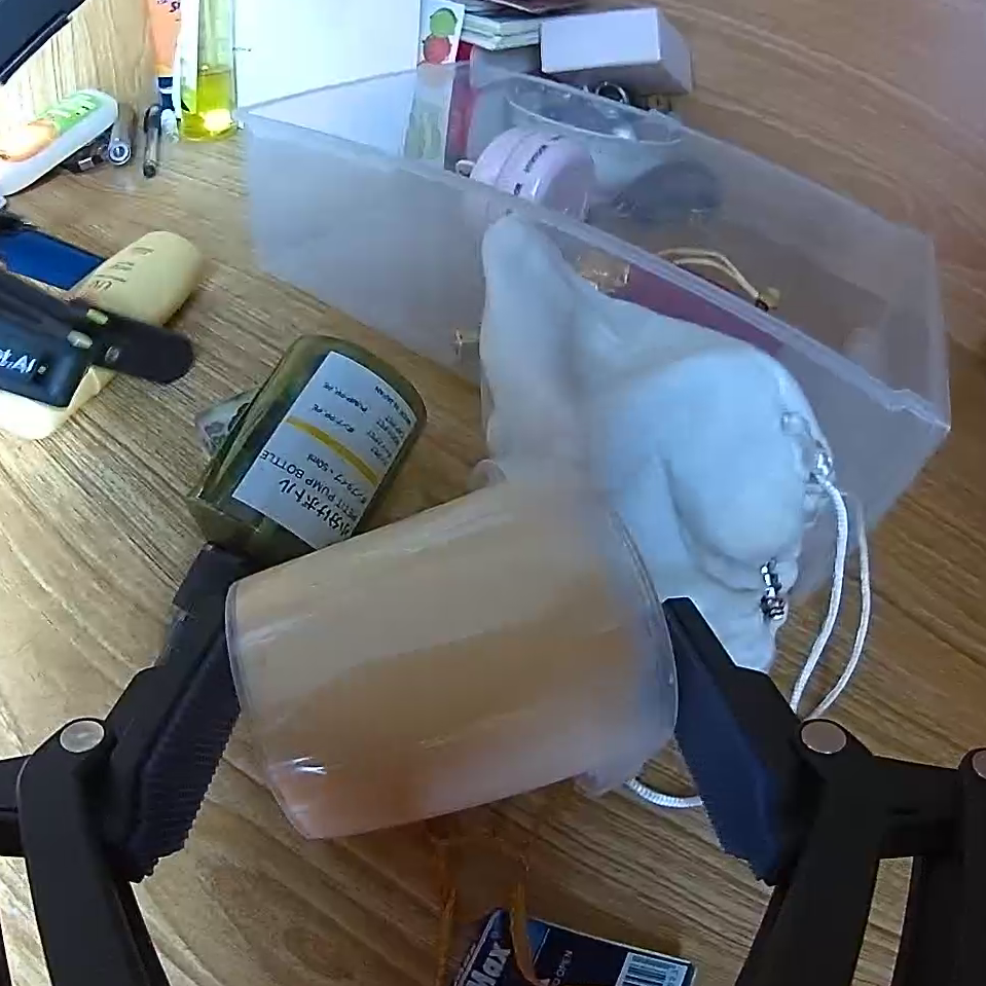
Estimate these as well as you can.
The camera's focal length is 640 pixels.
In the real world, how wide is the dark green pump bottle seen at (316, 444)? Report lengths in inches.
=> 1.6
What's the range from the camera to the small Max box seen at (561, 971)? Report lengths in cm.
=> 9.3
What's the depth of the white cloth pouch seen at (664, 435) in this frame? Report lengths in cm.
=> 11.5
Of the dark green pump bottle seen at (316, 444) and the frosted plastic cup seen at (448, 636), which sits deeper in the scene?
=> dark green pump bottle
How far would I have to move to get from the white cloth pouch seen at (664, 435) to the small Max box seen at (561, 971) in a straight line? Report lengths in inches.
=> 4.3
